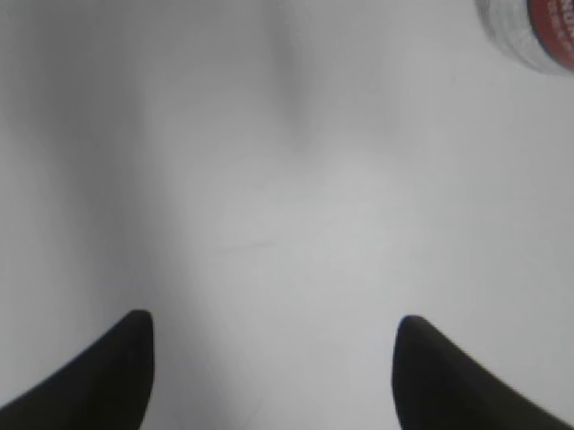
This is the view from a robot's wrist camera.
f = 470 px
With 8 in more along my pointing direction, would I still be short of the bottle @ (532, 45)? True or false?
false
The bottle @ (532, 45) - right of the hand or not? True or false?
true
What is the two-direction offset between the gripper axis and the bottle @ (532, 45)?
3.7 in right, 2.7 in up
